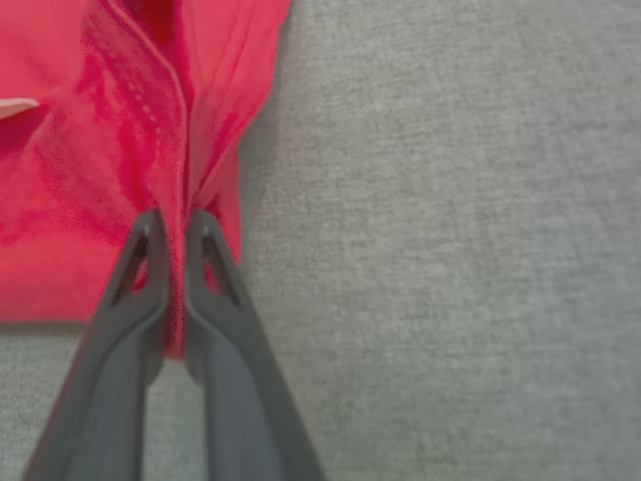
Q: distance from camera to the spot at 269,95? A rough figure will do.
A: 16 centimeters.
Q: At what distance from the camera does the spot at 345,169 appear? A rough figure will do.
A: 15 centimeters.
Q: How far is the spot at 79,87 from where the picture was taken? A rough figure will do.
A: 15 centimeters.
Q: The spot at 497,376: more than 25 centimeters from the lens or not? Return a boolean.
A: False
